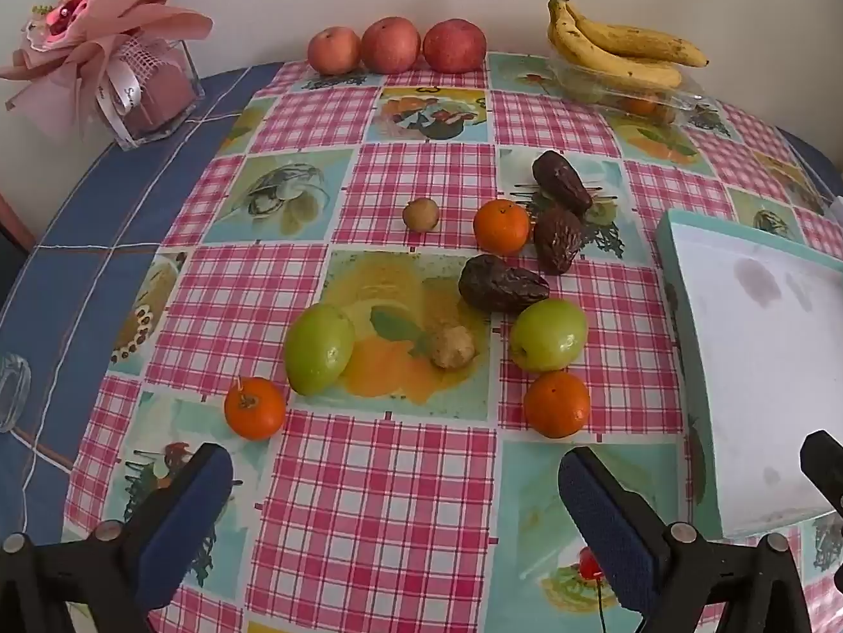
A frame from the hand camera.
Operator: If a sideways scanning beam hits the green fruit at pixel 319,338 after the small brown fruit at pixel 454,350, is it travelling toward the right or left?
Robot: left
Operator: Sweeping a sheet leftward across the whole view, which ends up covered last: the green fruit at pixel 319,338 or the small brown fruit at pixel 454,350?
Robot: the green fruit
